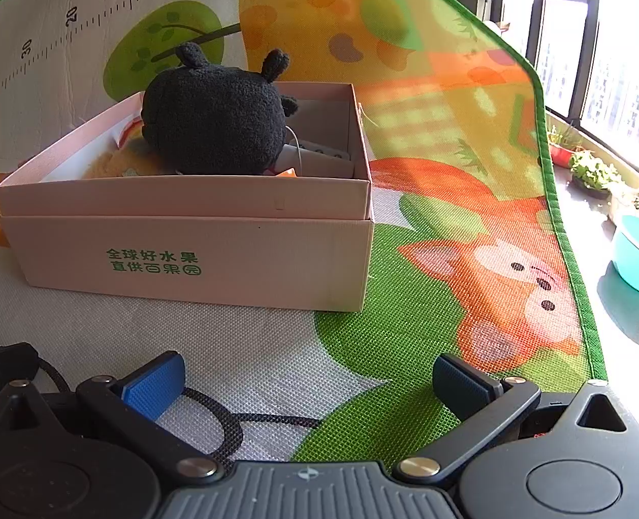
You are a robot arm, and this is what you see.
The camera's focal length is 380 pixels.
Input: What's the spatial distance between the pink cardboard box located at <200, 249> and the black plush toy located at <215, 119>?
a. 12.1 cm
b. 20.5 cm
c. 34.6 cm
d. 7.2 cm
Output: d
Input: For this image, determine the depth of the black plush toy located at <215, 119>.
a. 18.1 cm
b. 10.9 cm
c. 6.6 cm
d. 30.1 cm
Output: a
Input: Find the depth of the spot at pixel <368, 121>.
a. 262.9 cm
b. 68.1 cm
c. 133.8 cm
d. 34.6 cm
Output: d
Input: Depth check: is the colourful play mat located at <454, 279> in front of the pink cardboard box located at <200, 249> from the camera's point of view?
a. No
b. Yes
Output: a
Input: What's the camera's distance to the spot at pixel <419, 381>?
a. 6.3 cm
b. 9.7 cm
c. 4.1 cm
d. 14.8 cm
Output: d
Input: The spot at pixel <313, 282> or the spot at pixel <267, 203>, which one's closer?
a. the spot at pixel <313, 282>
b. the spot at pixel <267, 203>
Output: b
